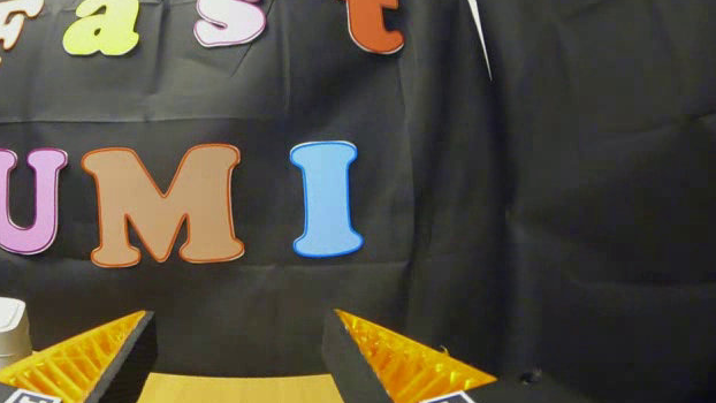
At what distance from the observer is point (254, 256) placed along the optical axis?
2.639 feet

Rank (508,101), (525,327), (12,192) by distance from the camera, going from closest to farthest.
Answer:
(12,192), (525,327), (508,101)

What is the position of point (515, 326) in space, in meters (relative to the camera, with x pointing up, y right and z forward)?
(-0.379, 0.459, 0.929)

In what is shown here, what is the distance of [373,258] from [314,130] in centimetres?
36.1

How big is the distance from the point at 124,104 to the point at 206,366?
0.746m

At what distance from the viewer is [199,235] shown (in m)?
0.765

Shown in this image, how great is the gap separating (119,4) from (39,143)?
505mm

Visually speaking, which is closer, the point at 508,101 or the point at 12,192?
the point at 12,192

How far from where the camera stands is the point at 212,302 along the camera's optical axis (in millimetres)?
772

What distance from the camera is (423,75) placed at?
0.950m

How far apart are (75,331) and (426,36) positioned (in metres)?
1.270

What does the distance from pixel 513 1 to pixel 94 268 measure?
1.421 metres

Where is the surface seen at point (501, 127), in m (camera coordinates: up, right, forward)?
(0.224, 0.422, 1.015)

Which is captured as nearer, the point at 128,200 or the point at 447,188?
the point at 128,200

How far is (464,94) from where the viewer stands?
3.205ft

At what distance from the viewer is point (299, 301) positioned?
0.825 metres

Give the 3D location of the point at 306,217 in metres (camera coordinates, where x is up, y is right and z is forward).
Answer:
(-0.038, -0.111, 0.838)

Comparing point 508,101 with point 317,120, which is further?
point 508,101

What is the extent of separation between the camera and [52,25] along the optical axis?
0.698 meters

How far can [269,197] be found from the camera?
82.0cm

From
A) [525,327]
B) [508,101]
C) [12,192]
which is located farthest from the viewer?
[508,101]

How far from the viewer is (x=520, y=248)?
954mm

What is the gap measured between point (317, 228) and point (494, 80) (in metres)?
0.741
